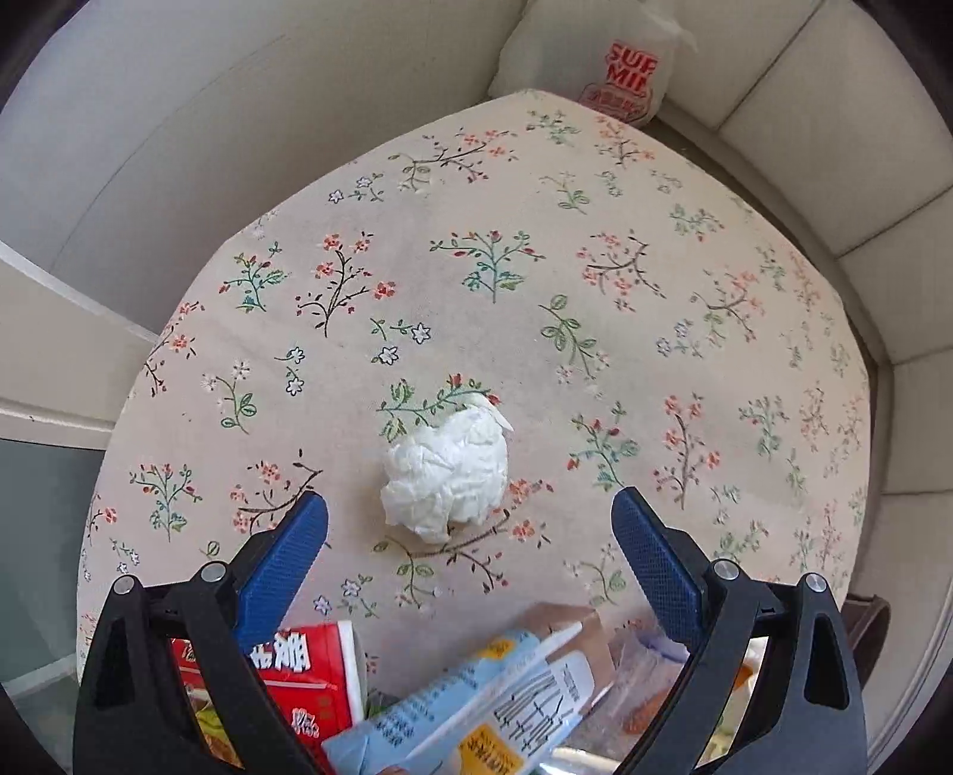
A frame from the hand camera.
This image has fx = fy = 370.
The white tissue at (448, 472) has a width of 6cm.
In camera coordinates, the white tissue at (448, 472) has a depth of 13cm.
